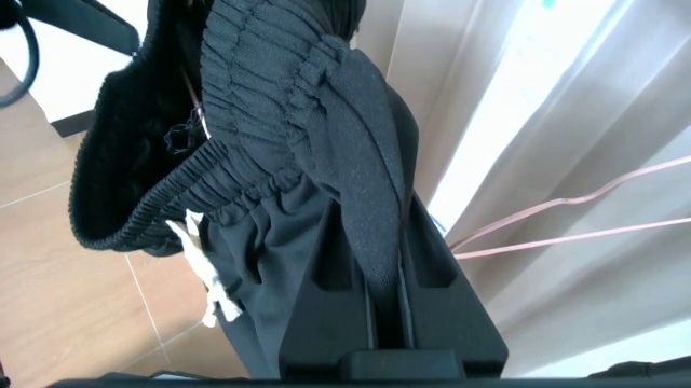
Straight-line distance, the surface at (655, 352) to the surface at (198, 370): 111 cm.
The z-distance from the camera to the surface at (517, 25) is 58 cm.
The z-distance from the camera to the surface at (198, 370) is 103 cm.
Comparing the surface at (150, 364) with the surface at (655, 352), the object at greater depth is the surface at (150, 364).
